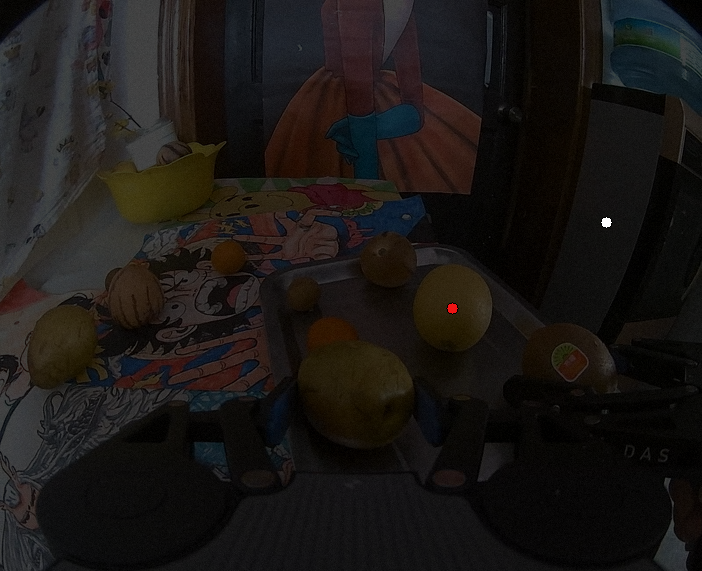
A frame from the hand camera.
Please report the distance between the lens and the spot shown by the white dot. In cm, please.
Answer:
51.5
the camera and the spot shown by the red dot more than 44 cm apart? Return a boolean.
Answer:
false
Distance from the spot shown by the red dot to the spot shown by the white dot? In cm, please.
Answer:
59.7
